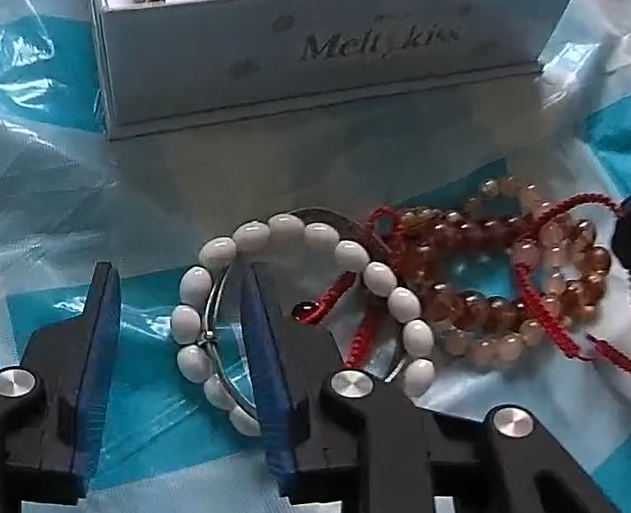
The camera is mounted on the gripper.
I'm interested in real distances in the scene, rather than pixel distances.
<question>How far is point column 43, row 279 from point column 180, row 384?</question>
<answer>roughly 4.6 cm</answer>
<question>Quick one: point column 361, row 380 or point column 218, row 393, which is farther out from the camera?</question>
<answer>point column 218, row 393</answer>
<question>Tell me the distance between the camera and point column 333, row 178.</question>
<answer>roughly 17.0 cm</answer>
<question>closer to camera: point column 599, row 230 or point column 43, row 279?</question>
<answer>point column 43, row 279</answer>
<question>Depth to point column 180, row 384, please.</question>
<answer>roughly 13.6 cm</answer>
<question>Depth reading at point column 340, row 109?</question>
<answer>roughly 17.8 cm</answer>
